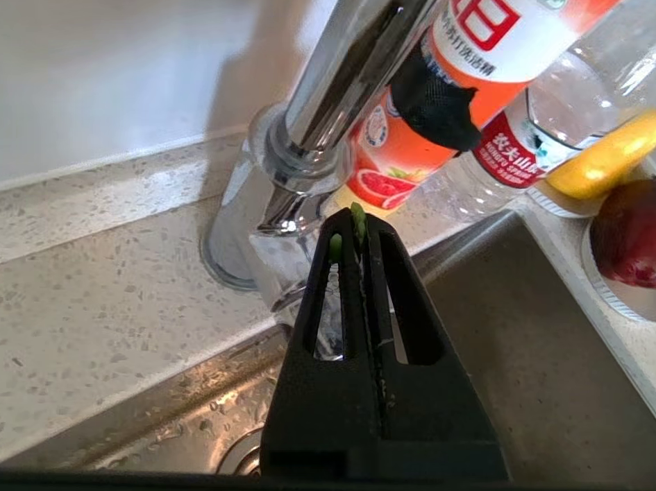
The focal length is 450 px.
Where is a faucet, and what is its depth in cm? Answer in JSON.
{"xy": [294, 162], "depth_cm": 17.6}
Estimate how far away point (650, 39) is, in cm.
22.0
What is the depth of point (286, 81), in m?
0.237
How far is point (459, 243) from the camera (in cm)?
45.4
